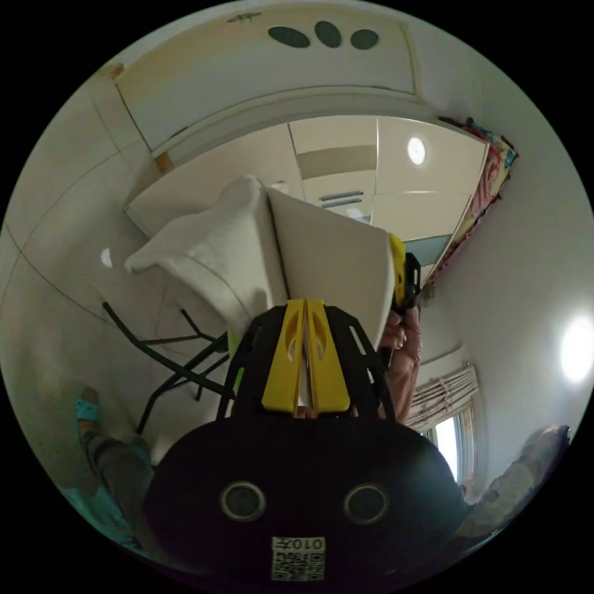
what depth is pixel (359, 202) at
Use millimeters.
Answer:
1097mm
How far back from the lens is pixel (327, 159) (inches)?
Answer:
32.3in
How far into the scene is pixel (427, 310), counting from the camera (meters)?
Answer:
2.864m
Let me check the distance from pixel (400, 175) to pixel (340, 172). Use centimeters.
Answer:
44.4cm
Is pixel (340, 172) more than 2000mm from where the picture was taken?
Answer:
no
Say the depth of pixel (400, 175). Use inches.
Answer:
34.5in
